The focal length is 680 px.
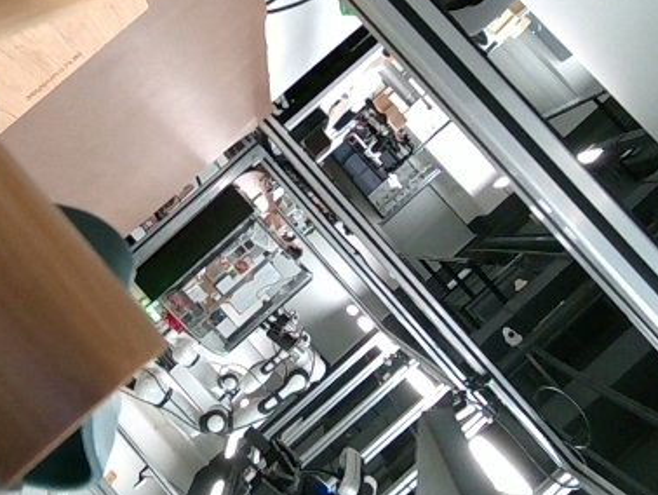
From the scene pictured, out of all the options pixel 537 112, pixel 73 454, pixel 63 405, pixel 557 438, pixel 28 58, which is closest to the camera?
pixel 63 405

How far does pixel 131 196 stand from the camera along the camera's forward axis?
1373mm

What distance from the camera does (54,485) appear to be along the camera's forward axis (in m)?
0.142

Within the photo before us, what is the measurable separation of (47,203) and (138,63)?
78.9cm

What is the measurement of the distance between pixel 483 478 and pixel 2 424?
87 mm

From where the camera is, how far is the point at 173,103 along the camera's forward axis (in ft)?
3.455

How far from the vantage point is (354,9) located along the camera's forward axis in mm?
526

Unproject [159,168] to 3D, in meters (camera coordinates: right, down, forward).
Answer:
(-0.349, -0.163, 1.351)

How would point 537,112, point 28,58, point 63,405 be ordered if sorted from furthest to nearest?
point 28,58, point 537,112, point 63,405

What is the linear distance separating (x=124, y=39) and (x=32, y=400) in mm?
722

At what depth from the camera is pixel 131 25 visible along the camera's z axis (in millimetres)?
699

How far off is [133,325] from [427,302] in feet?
5.601

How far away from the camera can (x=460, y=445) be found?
0.138 meters

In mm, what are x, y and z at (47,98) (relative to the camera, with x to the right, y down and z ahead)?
(-306, -161, 697)

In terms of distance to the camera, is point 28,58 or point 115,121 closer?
point 28,58

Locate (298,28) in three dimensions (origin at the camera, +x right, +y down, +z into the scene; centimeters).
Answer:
(-5.9, -42.1, 127.1)

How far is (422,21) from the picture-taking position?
0.505 meters

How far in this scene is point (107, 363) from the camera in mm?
71

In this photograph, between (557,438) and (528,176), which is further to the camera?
(557,438)

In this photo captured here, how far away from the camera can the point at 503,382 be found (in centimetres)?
171.9

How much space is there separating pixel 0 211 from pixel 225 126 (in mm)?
1448

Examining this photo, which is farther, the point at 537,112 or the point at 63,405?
the point at 537,112
